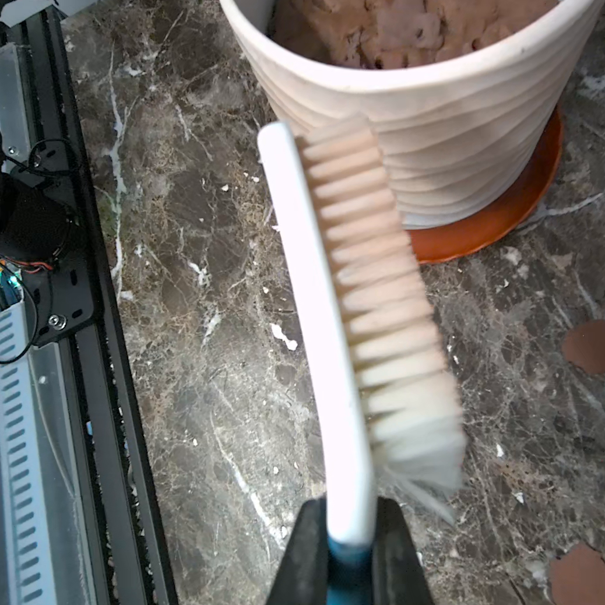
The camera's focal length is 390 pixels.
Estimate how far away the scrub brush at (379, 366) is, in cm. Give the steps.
Physical size ≈ 3.0 cm
Endpoints: (311, 376), (446, 357)
Size in the image = √((446 - 311)² + (376 - 357)²) = 136 px
Depth = focal length × physical size / size in the image = 390 × 3.0 / 136 = 8.6 cm
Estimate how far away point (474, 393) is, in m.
0.288
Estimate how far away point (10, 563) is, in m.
0.318
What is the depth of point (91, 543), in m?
0.312
